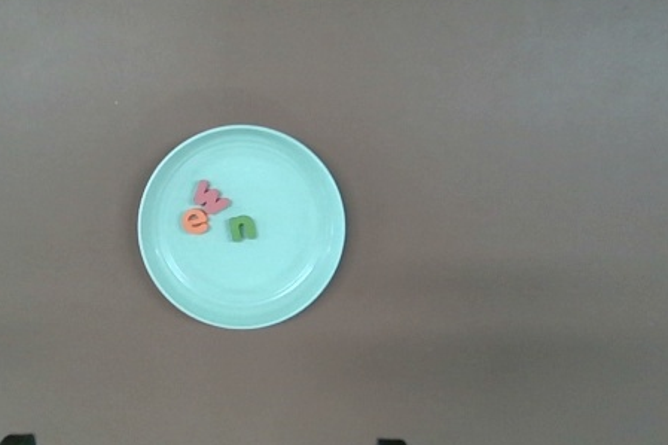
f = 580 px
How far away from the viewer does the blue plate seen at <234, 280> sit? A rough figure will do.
The blue plate seen at <234, 280> sits about 58 cm away.
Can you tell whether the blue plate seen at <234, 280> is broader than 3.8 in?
yes
